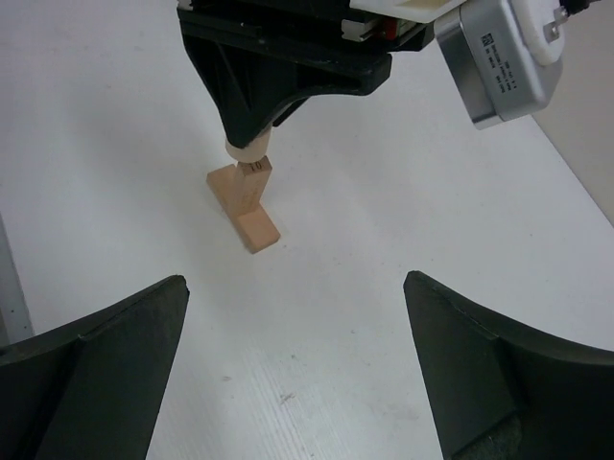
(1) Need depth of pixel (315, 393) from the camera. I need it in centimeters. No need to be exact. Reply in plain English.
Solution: From the viewpoint of this photo, pixel (315, 393) is 33 centimeters away.
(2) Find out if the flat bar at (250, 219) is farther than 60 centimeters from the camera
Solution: No.
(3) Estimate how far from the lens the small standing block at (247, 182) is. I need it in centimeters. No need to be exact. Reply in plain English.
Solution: Looking through the camera, the small standing block at (247, 182) is about 30 centimeters away.
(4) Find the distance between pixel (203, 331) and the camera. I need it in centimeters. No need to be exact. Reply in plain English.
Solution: The estimated depth of pixel (203, 331) from the camera is 32 centimeters.
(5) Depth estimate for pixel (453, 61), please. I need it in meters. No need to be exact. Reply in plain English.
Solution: Pixel (453, 61) appears at a camera distance of 0.12 meters.
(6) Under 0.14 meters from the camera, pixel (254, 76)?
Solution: No.
